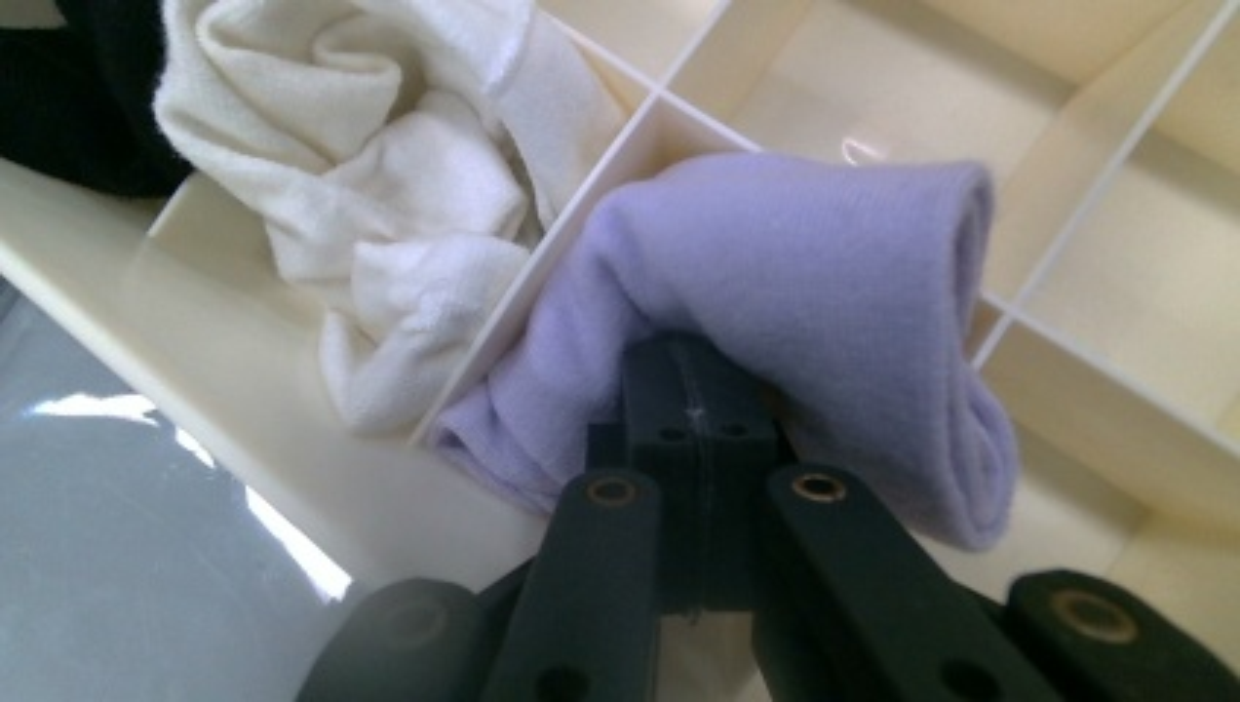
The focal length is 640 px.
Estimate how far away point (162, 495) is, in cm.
15.4
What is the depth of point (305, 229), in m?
0.096
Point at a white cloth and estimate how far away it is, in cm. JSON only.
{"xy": [372, 112], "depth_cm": 9.7}
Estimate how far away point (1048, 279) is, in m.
0.126
